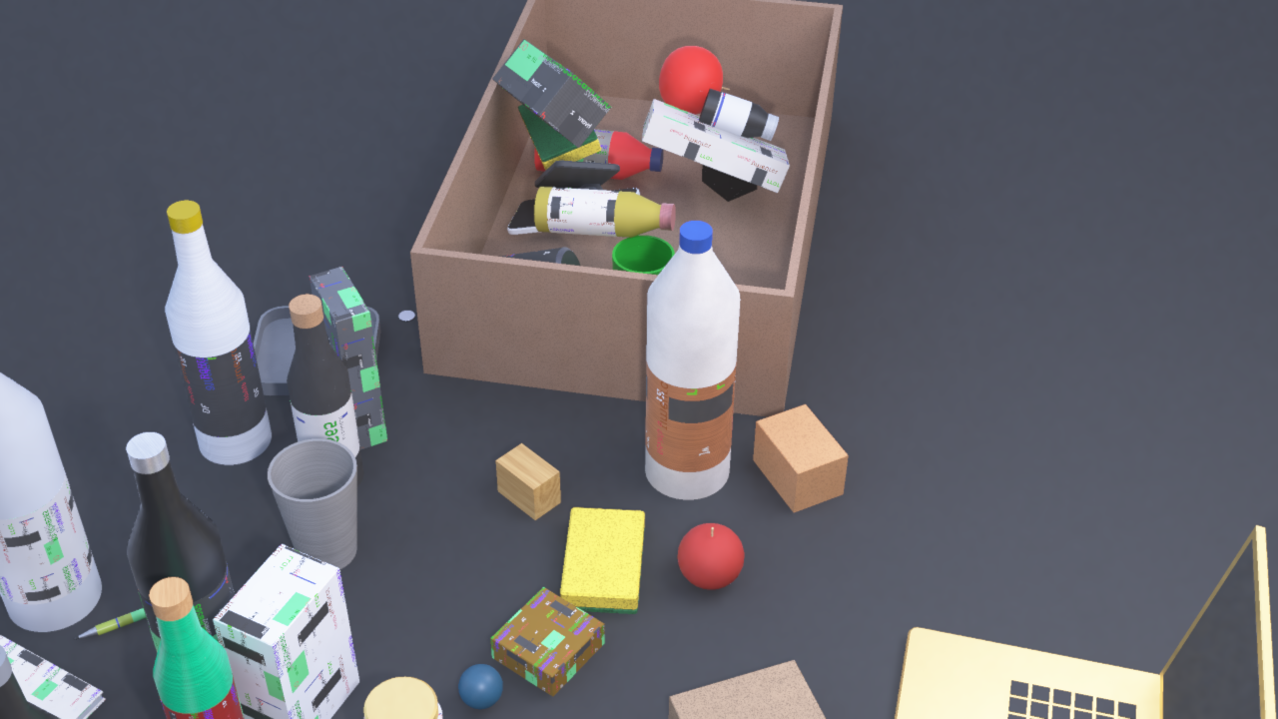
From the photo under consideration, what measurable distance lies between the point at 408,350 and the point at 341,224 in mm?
259

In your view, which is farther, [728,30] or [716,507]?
[728,30]

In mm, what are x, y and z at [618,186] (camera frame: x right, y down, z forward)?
(-26, -221, 2040)

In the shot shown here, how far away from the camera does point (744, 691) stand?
1.389 metres

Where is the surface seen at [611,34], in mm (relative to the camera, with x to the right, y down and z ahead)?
(-37, -433, 2132)

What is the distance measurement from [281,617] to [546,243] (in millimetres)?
748

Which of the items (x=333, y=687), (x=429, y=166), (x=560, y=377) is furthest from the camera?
(x=429, y=166)

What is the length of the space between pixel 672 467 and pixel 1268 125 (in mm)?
1072

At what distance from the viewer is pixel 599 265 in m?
1.919

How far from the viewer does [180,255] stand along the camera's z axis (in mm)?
1517

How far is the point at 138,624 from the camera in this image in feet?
4.957

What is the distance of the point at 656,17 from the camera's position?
6.900ft

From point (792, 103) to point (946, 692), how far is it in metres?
0.961

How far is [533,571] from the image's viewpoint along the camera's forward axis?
1.563 m

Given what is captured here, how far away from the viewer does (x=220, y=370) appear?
1584mm

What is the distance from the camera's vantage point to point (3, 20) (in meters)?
2.346

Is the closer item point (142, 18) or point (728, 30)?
point (728, 30)
